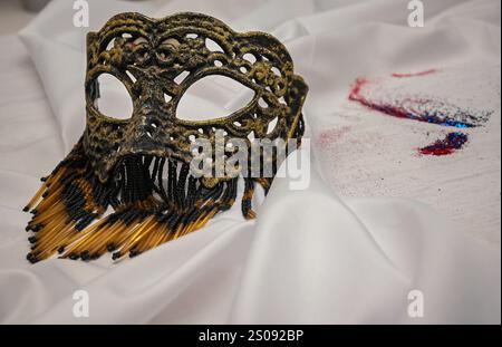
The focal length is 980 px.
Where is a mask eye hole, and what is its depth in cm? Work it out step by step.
Pixel: (213, 98)
Endpoints: (176, 108), (253, 90)
Size in pixels = sqrt((253 - 176)^2 + (108 - 90)^2) = 79 px
Actual size: about 6.3 cm
Depth = focal length * actual size / size in pixels = 980 * 6.3 / 79 = 78.2 cm
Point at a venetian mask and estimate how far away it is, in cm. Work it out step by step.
Pixel: (158, 143)
Endpoints: (34, 261), (261, 34)
Size in pixels = sqrt((261 - 34)^2 + (261 - 34)^2) = 321 px
Actual size: about 21.4 cm
Depth = focal length * actual size / size in pixels = 980 * 21.4 / 321 = 65.3 cm
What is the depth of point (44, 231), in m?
0.652
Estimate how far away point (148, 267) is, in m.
0.596
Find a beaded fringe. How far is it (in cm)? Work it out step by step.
Pixel: (133, 204)
Endpoints: (28, 224), (269, 184)
Size in pixels = sqrt((269 - 28)^2 + (224 - 184)^2) = 244 px
Actual size: about 16.3 cm
Depth = focal length * actual size / size in pixels = 980 * 16.3 / 244 = 65.5 cm
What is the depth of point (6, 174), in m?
0.715
